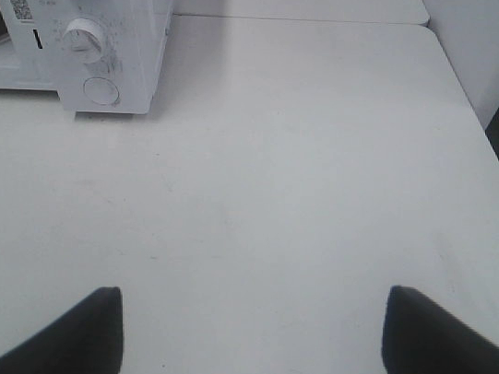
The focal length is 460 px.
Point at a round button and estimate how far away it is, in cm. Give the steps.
Location: (100, 89)
Endpoints: (84, 91), (118, 91)
Apparent size = 118 - 84 = 34 px
Actual size: about 3.5 cm
Distance = focal length * actual size / apparent size = 460 * 3.5 / 34 = 47.4 cm
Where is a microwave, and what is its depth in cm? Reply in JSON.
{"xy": [92, 50], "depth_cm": 43.2}
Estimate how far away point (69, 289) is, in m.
0.390
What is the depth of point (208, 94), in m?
0.569
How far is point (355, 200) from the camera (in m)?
0.470
